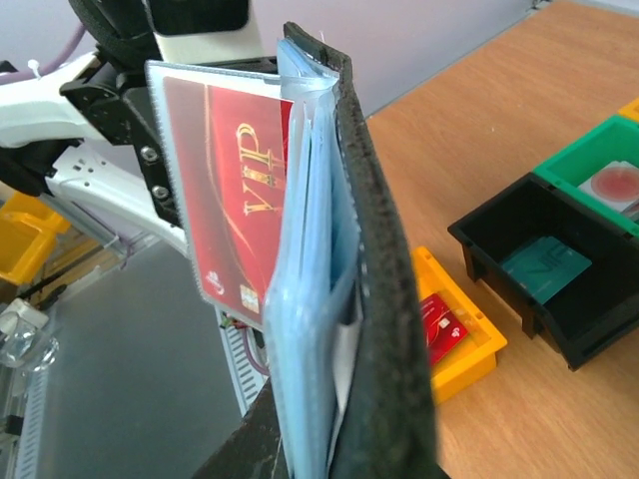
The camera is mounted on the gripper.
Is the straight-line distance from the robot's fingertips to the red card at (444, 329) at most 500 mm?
yep
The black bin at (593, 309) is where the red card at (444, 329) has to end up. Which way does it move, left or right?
right
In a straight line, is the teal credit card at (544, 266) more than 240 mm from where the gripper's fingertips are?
yep
